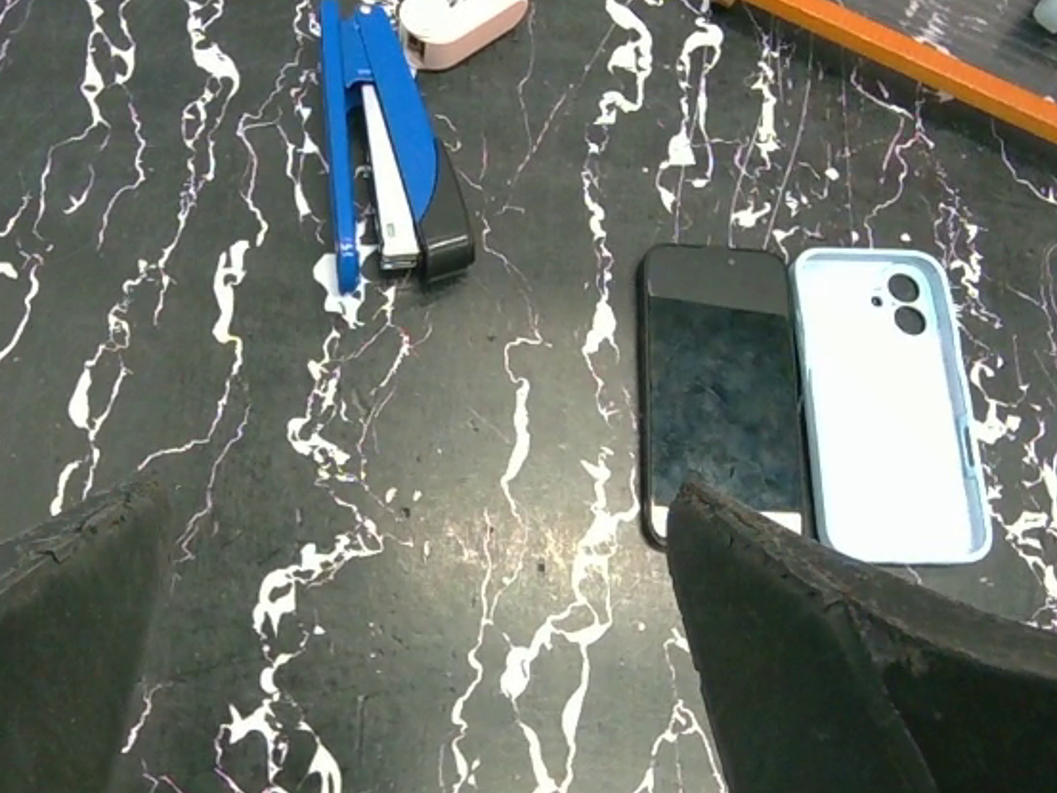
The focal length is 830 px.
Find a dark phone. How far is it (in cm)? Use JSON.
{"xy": [723, 436], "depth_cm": 37.4}
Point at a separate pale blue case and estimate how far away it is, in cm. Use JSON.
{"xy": [899, 482], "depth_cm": 37.5}
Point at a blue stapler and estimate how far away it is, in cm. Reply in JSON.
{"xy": [369, 86], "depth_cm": 39.8}
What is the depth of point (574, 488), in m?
0.370
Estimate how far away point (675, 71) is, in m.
0.438
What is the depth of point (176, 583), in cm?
34.9
